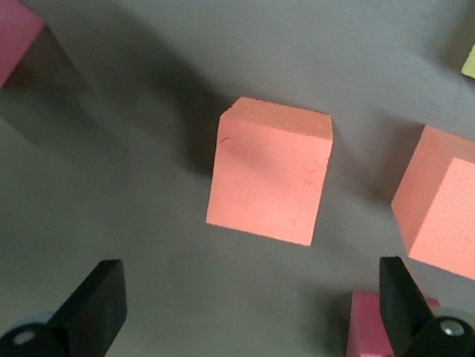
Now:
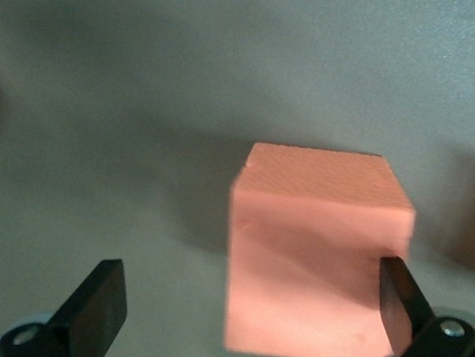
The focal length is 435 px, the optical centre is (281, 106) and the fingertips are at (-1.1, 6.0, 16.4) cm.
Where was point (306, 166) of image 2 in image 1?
[272, 112]
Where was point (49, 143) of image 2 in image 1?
[95, 95]
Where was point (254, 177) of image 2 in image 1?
[235, 113]
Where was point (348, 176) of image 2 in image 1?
[299, 120]
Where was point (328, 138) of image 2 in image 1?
[293, 99]
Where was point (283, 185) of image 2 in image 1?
[253, 118]
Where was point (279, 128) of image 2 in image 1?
[259, 89]
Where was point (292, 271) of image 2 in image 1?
[253, 175]
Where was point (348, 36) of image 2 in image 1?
[312, 27]
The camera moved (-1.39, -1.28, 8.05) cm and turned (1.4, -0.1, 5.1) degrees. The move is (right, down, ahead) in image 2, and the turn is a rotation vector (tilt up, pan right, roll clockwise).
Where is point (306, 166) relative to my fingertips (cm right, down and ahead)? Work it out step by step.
In image 1: (272, 112)
Lens distortion: small
With the camera's turn undone = (272, 112) rotated by (-1.4, 0.1, -5.1) degrees = (274, 123)
Parallax in y = 123 - 166 = -43 px
Pixels from centre = 123 - 106 = 17 px
Depth = (focal length * move down - pixels from centre * move ahead) / parallax = (435 * (-1.28) - 17 * 8.05) / (-43) = (-556.8 - 136.85) / (-43) = -693.65 / (-43) = 16.1 cm
Right of the camera = (x - centre x) * depth / focal length = (306 - 281) * 16.1 / 435 = 0.9 cm
Down from the camera = (y - centre y) * depth / focal length = (166 - 106) * 16.1 / 435 = 2.2 cm
From the fingertips = (right, down, depth) - fingertips = (0.9, 2.2, 16.1) - (-1.1, 6.0, 16.4) = (2.0, -3.8, -0.3) cm
Would the fingertips close on that exact spot? no
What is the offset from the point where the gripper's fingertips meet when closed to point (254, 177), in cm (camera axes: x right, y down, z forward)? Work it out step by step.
In image 1: (235, 113)
Lens distortion: small
With the camera's turn undone = (235, 113) rotated by (-1.4, 0.1, -5.1) degrees = (237, 128)
Parallax in y = 128 - 177 = -49 px
Pixels from centre = 128 - 106 = 22 px
Depth = (focal length * move down - pixels from centre * move ahead) / parallax = (435 * (-1.28) - 22 * 8.05) / (-49) = (-556.8 - 177.1) / (-49) = -733.9 / (-49) = 15.0 cm
Right of the camera = (x - centre x) * depth / focal length = (254 - 281) * 15.0 / 435 = -0.9 cm
Down from the camera = (y - centre y) * depth / focal length = (177 - 106) * 15.0 / 435 = 2.4 cm
From the fingertips = (right, down, depth) - fingertips = (-0.9, 2.4, 15.0) - (-1.1, 6.0, 16.4) = (0.2, -3.6, -1.4) cm
Would the fingertips close on that exact spot? no
